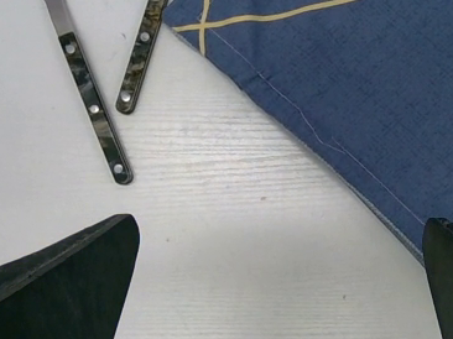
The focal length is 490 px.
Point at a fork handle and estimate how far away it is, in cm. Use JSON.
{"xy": [76, 58], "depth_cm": 34.2}
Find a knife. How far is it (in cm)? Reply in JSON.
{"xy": [142, 48], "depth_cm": 34.9}
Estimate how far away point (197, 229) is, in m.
0.350
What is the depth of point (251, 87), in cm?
34.7
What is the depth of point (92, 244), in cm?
11.8
